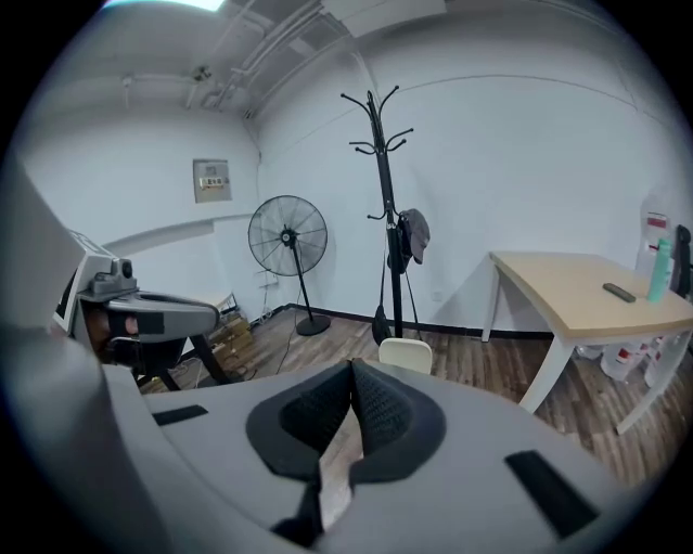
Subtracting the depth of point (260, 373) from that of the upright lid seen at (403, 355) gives -0.71 m.
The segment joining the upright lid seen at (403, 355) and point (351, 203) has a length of 1.39 m.
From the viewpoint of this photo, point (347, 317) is 1.97 m away.
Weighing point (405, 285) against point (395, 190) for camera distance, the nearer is point (395, 190).
